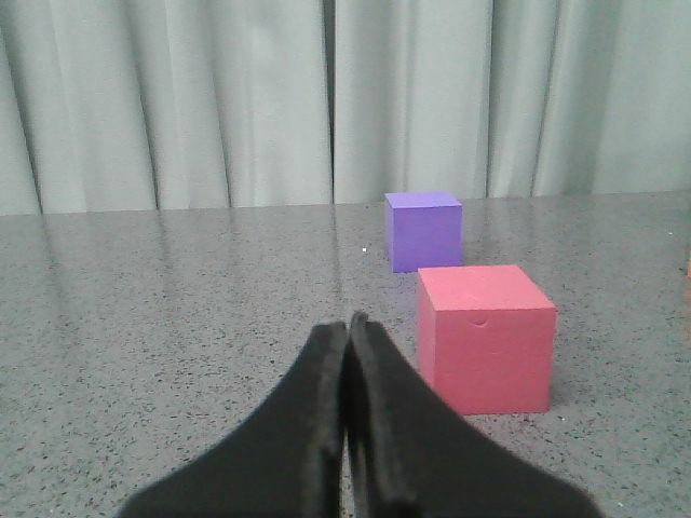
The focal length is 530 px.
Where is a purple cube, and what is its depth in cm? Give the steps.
Position in the image: (423, 220)
Edge pixels: (387, 232), (460, 230)
Span in the image = √((460 - 387)² + (232 - 230)²) = 73 px
True span ≈ 6.4 cm
Depth = focal length × true span / span in the image = 530 × 6.4 / 73 = 46.5 cm
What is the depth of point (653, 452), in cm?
24.6
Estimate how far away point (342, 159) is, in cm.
70.4
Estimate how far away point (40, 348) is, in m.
0.36
